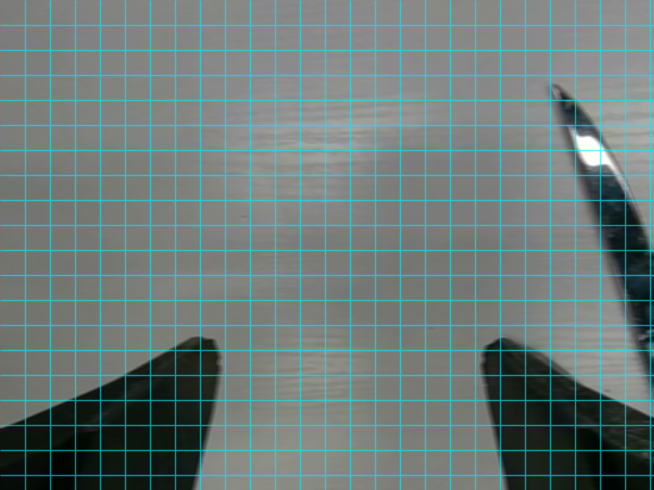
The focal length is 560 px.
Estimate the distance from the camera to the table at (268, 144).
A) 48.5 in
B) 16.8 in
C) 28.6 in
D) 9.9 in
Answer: D
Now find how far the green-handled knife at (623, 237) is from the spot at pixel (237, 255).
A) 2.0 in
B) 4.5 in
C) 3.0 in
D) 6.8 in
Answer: D
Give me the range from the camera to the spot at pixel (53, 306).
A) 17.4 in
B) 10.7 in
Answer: B
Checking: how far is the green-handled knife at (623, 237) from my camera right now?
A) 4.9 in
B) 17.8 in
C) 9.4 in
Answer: C
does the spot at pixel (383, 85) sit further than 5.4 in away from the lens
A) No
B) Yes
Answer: B
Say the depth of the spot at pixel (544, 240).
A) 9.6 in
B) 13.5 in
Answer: A
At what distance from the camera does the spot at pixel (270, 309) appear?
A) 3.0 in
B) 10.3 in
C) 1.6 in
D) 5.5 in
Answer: B
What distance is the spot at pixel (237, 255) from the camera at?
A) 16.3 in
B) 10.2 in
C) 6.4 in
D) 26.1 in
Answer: B
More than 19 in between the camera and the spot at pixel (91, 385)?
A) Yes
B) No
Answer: B
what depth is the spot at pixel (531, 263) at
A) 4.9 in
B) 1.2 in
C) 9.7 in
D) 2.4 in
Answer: C
